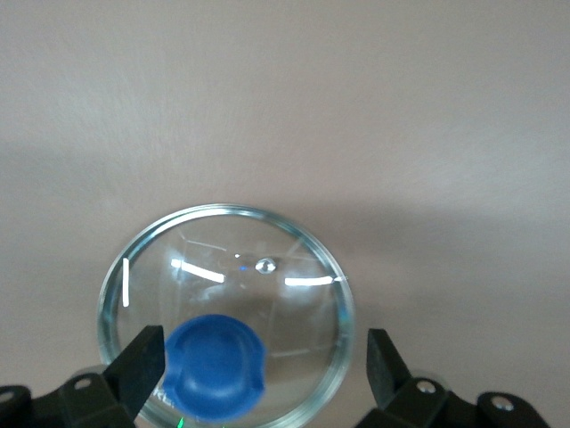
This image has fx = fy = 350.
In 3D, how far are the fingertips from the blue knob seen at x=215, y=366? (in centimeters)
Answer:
4.3 centimeters, roughly.
